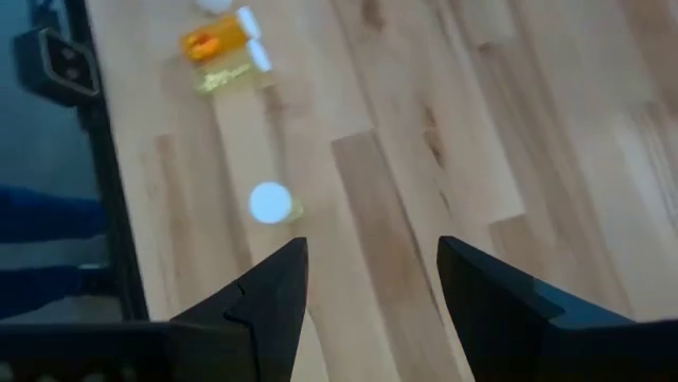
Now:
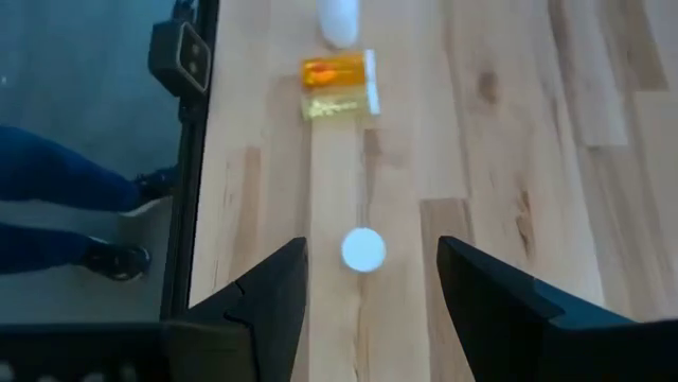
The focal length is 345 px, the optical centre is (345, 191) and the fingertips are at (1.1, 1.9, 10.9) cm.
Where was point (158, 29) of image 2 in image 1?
[19, 42]
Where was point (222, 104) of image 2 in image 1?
[120, 102]
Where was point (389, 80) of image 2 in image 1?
[272, 32]
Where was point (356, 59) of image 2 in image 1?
[233, 21]
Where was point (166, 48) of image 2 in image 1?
[34, 60]
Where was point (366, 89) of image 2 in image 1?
[248, 48]
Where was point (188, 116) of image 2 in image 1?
[91, 124]
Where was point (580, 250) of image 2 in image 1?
[488, 149]
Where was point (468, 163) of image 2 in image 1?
[369, 95]
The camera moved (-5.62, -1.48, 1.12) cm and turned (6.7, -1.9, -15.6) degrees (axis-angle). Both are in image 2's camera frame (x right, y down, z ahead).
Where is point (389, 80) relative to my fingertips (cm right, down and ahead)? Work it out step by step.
In image 1: (272, 32)
Lens distortion: small
Corrected for the turn = (272, 32) rotated by (-6.7, 1.9, 15.6) degrees = (325, 67)
Disparity in x = 325 - 389 = -64 px
Pixels from centre = 325 - 345 = -20 px
Depth = (focal length * move right - pixels from centre * move ahead) / disparity = (345 * (-5.62) - (-20) * 1.12) / (-64) = (-1938.9 - (-22.4)) / (-64) = -1916.5 / (-64) = 29.9 cm
Right of the camera = (x - centre x) * depth / focal length = (389 - 345) * 29.9 / 345 = 3.8 cm
Down from the camera = (y - centre y) * depth / focal length = (80 - 191) * 29.9 / 345 = -9.6 cm
From the fingertips = (right, down, depth) - fingertips = (3.8, -9.6, 29.9) - (1.1, 1.9, 10.9) = (2.7, -11.5, 19.0) cm
Would the fingertips close on that exact spot? no
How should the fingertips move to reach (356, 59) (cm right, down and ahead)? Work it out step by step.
In image 1: (233, 21)
Lens distortion: small
Corrected for the turn = (233, 21) rotated by (-6.7, 1.9, 15.6) degrees = (292, 49)
Disparity in x = 292 - 356 = -64 px
Pixels from centre = 292 - 345 = -53 px
Depth = (focal length * move right - pixels from centre * move ahead) / disparity = (345 * (-5.62) - (-53) * 1.12) / (-64) = (-1938.9 - (-59.36)) / (-64) = -1879.54 / (-64) = 29.4 cm
Right of the camera = (x - centre x) * depth / focal length = (356 - 345) * 29.4 / 345 = 0.9 cm
Down from the camera = (y - centre y) * depth / focal length = (59 - 191) * 29.4 / 345 = -11.2 cm
From the fingertips = (right, down, depth) - fingertips = (0.9, -11.2, 29.4) - (1.1, 1.9, 10.9) = (-0.2, -13.1, 18.5) cm
Would the fingertips close on that exact spot? no
